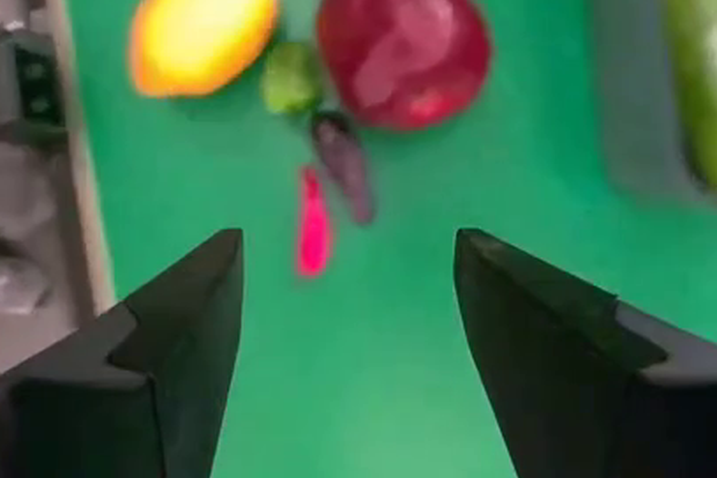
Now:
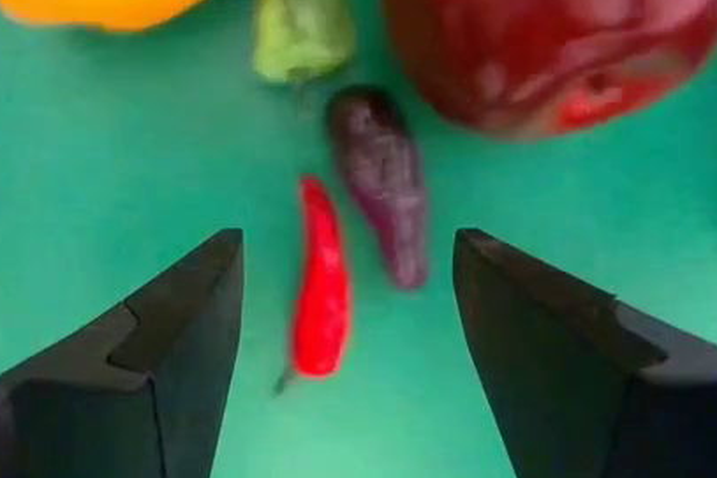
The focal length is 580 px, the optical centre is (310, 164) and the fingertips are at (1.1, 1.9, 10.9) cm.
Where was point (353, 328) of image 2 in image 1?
[333, 246]
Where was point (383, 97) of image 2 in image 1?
[332, 116]
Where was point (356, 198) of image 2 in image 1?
[324, 170]
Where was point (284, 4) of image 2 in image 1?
[277, 72]
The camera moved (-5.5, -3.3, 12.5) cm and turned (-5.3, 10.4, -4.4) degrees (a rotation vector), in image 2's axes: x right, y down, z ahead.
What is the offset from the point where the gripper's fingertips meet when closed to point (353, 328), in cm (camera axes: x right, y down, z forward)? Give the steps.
Same point in image 1: (333, 246)
Lens distortion: small
With the camera's turn undone = (333, 246) rotated by (5.3, -10.4, 4.4) degrees = (223, 190)
Parallax in y = 190 - 328 = -138 px
Pixels from centre = 190 - 164 = 26 px
Depth = (focal length × move down - pixels from centre × move ahead) / parallax = (580 × (-3.3) - 26 × 12.5) / (-138) = (-1914 - 325) / (-138) = -2239 / (-138) = 16.2 cm
Right of the camera = (x - centre x) × depth / focal length = (353 - 310) × 16.2 / 580 = 1.2 cm
Down from the camera = (y - centre y) × depth / focal length = (328 - 164) × 16.2 / 580 = 4.6 cm
From the fingertips = (right, down, depth) - fingertips = (1.2, 4.6, 16.2) - (1.1, 1.9, 10.9) = (0.1, 2.7, 5.3) cm
Between the fingers? no
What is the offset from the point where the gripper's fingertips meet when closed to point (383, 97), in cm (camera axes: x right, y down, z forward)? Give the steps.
Same point in image 1: (332, 116)
Lens distortion: small
With the camera's turn undone = (332, 116) rotated by (5.3, -10.4, 4.4) degrees = (232, 58)
Parallax in x = 232 - 383 = -151 px
Pixels from centre = 232 - 310 = -78 px
Depth = (focal length × move right - pixels from centre × move ahead) / parallax = (580 × (-5.5) - (-78) × 12.5) / (-151) = (-3190 - (-975)) / (-151) = -2215 / (-151) = 14.7 cm
Right of the camera = (x - centre x) × depth / focal length = (383 - 310) × 14.7 / 580 = 1.9 cm
Down from the camera = (y - centre y) × depth / focal length = (97 - 164) × 14.7 / 580 = -1.7 cm
From the fingertips = (right, down, depth) - fingertips = (1.9, -1.7, 14.7) - (1.1, 1.9, 10.9) = (0.8, -3.6, 3.8) cm
Between the fingers? no
